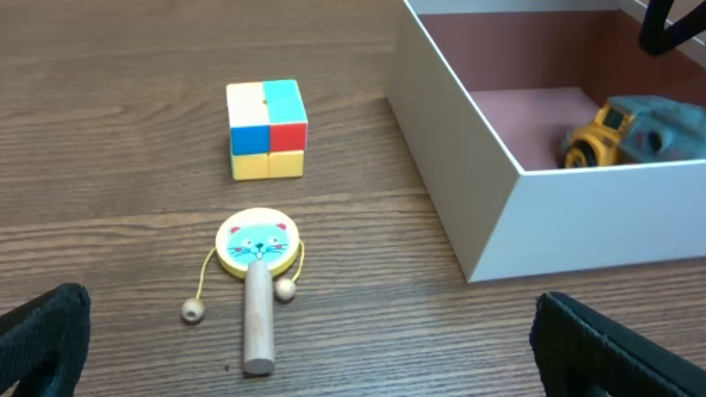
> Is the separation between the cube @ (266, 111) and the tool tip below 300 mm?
Yes
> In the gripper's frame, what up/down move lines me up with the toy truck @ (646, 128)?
Down: 39 mm
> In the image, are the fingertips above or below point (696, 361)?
Above
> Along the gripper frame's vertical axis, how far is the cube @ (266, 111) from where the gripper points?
Down: 38 mm
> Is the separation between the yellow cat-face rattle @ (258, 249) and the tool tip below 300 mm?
Yes
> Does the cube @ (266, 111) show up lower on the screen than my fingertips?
No
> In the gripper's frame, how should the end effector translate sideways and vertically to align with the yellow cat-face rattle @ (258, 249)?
Left: 31 mm / down: 99 mm
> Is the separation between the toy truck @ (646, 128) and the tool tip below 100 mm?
No
